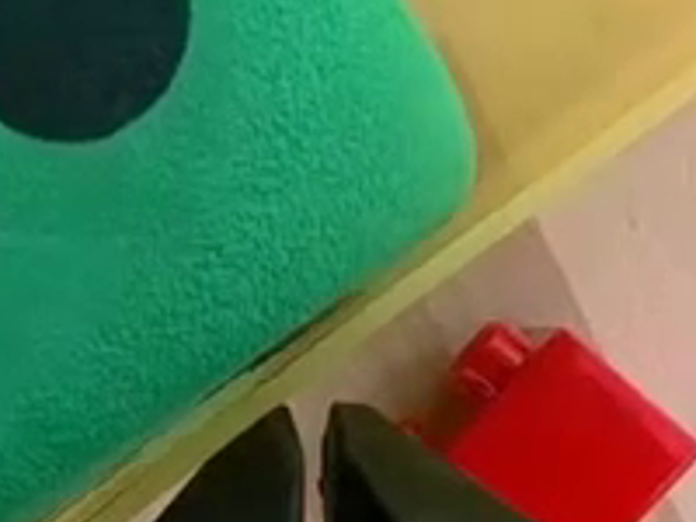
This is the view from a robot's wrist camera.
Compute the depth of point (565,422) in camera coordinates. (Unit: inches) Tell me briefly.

Close to 5.1 inches.

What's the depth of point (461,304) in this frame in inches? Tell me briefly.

About 6.1 inches.

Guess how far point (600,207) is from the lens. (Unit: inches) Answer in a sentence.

I'd say 6.1 inches.

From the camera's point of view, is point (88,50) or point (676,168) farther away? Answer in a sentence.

That would be point (676,168).

